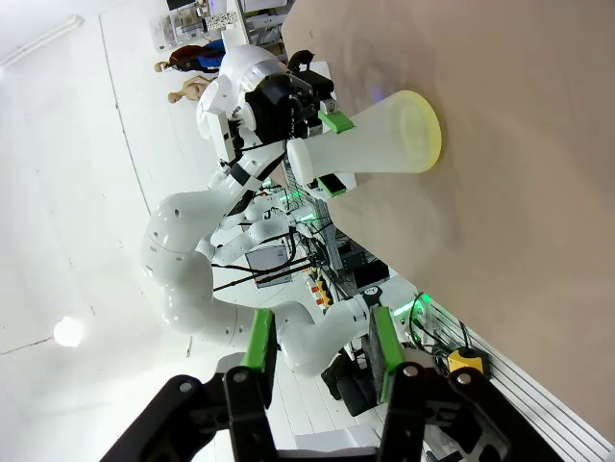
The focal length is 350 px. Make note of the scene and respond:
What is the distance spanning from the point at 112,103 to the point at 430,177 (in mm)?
4809

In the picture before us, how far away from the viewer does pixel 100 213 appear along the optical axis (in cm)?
414.3

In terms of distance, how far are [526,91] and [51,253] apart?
530.6cm

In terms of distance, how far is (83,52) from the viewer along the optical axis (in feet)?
11.75

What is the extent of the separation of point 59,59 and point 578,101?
17.897 ft

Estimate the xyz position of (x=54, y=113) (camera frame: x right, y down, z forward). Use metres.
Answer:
(-3.475, -1.694, 3.607)

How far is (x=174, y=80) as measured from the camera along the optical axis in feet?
13.81

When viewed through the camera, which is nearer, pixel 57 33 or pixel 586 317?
pixel 586 317

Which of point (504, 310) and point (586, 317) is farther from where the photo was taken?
point (504, 310)

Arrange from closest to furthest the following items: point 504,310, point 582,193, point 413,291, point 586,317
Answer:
1. point 582,193
2. point 586,317
3. point 504,310
4. point 413,291

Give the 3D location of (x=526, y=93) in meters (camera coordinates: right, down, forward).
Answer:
(0.180, -0.120, 0.233)

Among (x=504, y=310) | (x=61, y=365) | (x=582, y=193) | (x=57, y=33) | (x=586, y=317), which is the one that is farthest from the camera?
(x=61, y=365)

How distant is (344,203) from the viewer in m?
0.85

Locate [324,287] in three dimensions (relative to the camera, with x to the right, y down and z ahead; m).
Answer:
(0.089, 0.299, 2.092)

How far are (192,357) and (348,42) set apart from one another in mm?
4612

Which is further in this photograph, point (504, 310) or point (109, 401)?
point (109, 401)

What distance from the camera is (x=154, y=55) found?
4.01m

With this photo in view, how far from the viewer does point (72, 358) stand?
418.8 centimetres

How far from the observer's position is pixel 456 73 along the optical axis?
30.7cm

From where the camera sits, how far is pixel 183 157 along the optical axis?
14.633 feet

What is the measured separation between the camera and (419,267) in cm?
55.4

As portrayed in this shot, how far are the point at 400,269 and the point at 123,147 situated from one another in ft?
14.99

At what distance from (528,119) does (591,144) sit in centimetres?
6.7
